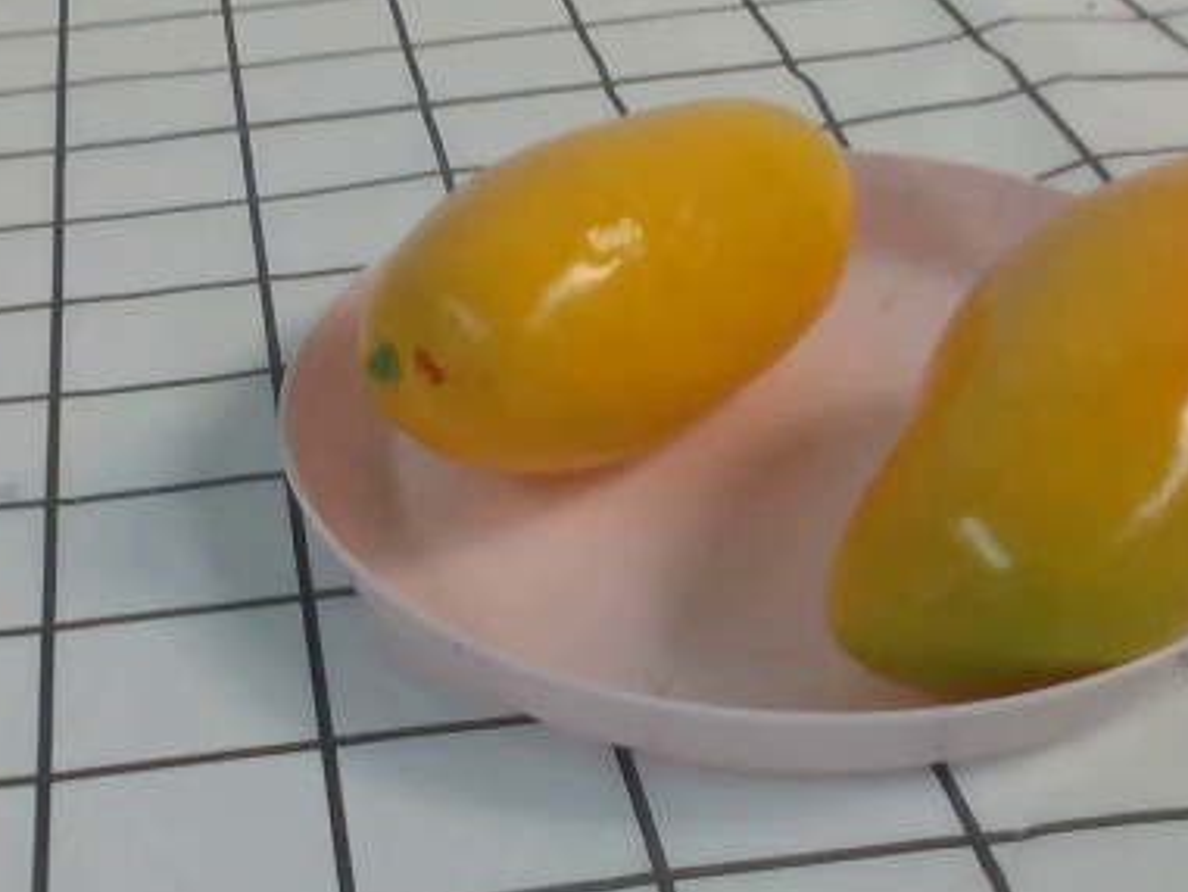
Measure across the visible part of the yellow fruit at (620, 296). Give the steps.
Physical size: about 5.7 cm
Opposite edges: (526, 150), (698, 417)
Apparent size = sqrt((698 - 526)^2 + (417 - 150)^2) = 318 px
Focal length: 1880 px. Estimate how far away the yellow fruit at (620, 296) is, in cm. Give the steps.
Depth = focal length * physical size / apparent size = 1880 * 5.7 / 318 = 33.7 cm
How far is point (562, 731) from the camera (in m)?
0.315
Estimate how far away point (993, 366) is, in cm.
29.3
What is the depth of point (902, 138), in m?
0.460
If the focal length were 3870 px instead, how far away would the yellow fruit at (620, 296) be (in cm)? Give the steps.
Depth = focal length * physical size / apparent size = 3870 * 5.7 / 318 = 69.4 cm
